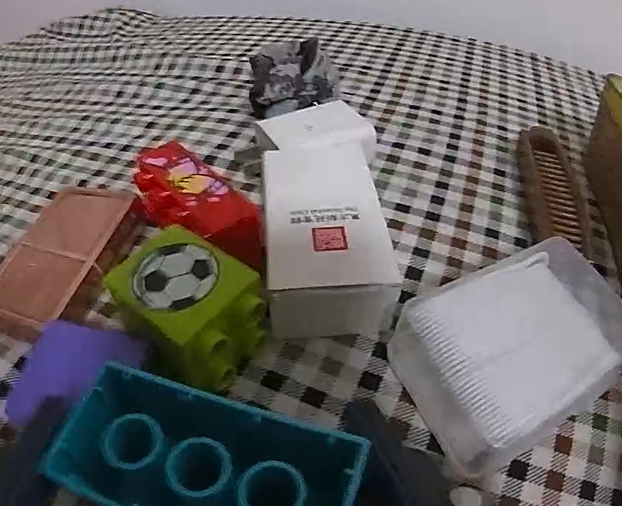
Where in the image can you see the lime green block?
(179, 284)

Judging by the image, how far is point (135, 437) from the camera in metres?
0.09

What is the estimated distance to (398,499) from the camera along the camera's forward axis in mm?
82

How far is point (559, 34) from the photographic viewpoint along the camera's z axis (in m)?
0.37

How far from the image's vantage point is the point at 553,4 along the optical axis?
350 mm

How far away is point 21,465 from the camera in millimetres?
71

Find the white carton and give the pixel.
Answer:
(327, 217)

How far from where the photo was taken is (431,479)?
8.5 centimetres
